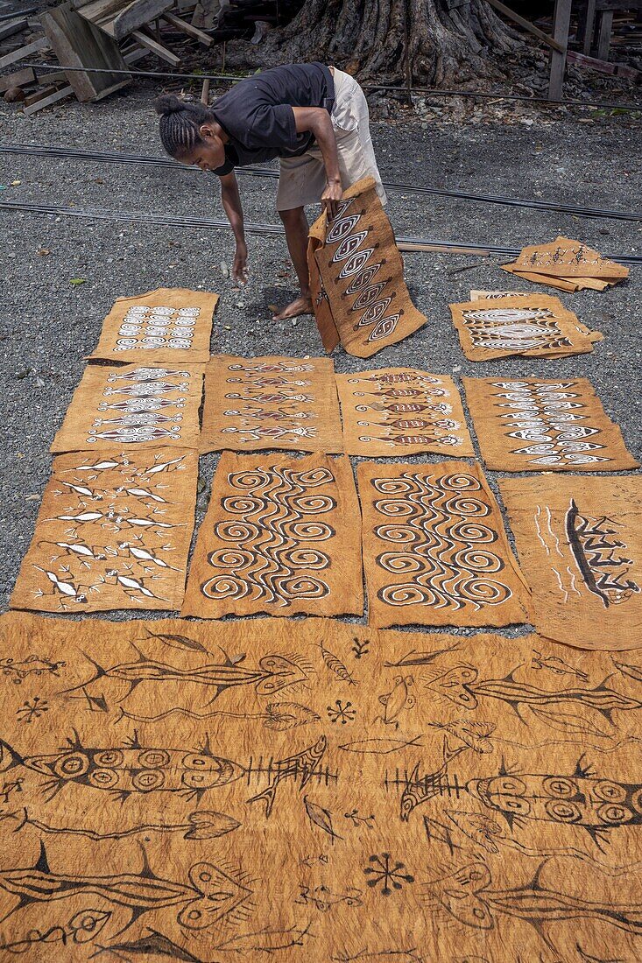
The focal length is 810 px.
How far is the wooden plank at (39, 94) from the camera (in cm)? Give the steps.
Edge pixels: (24, 104), (58, 87)
Physical span ≈ 37.4 cm
Span in pixels = sqrt((58 - 24)^2 + (104 - 87)^2) = 38 px
Distance = focal length * physical span / span in pixels = 810 * 37.4 / 38 = 797.2 cm
